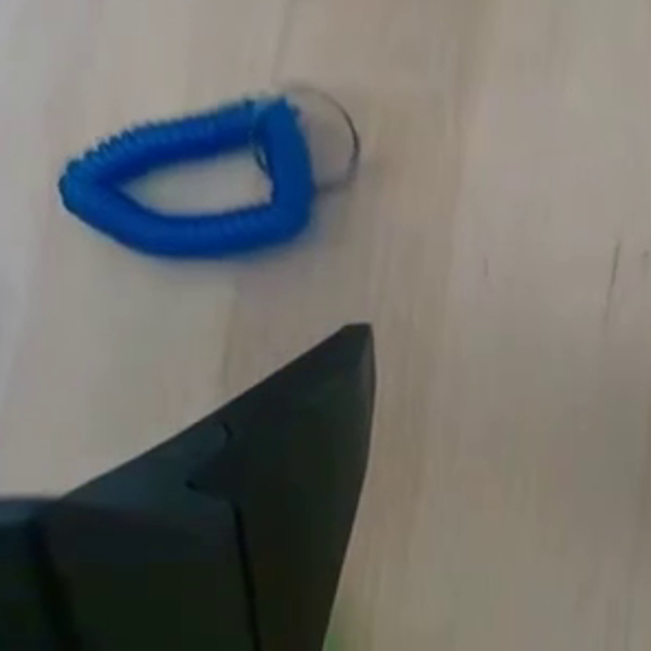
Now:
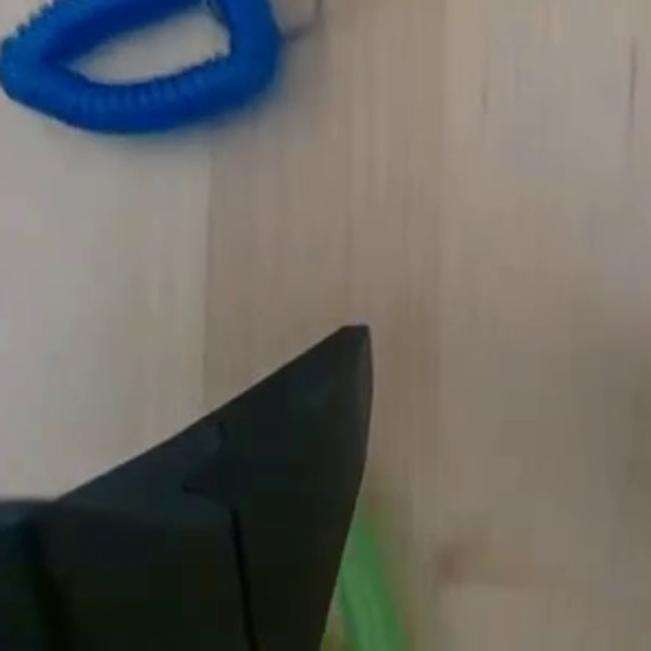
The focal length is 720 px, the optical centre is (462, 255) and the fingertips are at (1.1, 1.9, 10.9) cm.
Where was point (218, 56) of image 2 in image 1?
[260, 202]
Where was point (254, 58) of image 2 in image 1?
[290, 205]
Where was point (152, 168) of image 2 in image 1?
[185, 288]
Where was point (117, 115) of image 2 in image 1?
[165, 240]
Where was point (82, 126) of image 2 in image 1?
[132, 245]
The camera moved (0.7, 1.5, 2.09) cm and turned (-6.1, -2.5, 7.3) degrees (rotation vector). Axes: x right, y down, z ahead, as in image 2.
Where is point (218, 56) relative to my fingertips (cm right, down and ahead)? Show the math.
In image 1: (260, 202)
Lens distortion: small
Corrected for the turn = (260, 202) rotated by (6.1, 2.5, -7.3) degrees = (281, 150)
Shift in y = 150 - 56 = 94 px
Pixels from centre = 150 - 255 = -105 px
Depth = (focal length * move down - pixels from centre * move ahead) / shift = (720 * 1.5 - (-105) * 2.09) / 94 = (1080 - (-219.45)) / 94 = 1299.45 / 94 = 13.8 cm
Right of the camera = (x - centre x) * depth / focal length = (218 - 462) * 13.8 / 720 = -4.7 cm
Down from the camera = (y - centre y) * depth / focal length = (56 - 255) * 13.8 / 720 = -3.8 cm
From the fingertips = (right, down, depth) - fingertips = (-4.7, -3.8, 13.8) - (1.1, 1.9, 10.9) = (-5.8, -5.7, 2.9) cm
Would closing now pinch that exact spot? no
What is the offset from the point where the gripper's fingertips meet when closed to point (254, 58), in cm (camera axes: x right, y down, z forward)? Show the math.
In image 1: (290, 205)
Lens distortion: small
Corrected for the turn = (290, 205) rotated by (6.1, 2.5, -7.3) degrees = (311, 149)
Shift in y = 149 - 58 = 91 px
Pixels from centre = 149 - 255 = -106 px
Depth = (focal length * move down - pixels from centre * move ahead) / shift = (720 * 1.5 - (-106) * 2.09) / 91 = (1080 - (-221.54)) / 91 = 1301.54 / 91 = 14.3 cm
Right of the camera = (x - centre x) * depth / focal length = (254 - 462) * 14.3 / 720 = -4.1 cm
Down from the camera = (y - centre y) * depth / focal length = (58 - 255) * 14.3 / 720 = -3.9 cm
From the fingertips = (right, down, depth) - fingertips = (-4.1, -3.9, 14.3) - (1.1, 1.9, 10.9) = (-5.2, -5.8, 3.4) cm
Would closing now pinch that exact spot? no
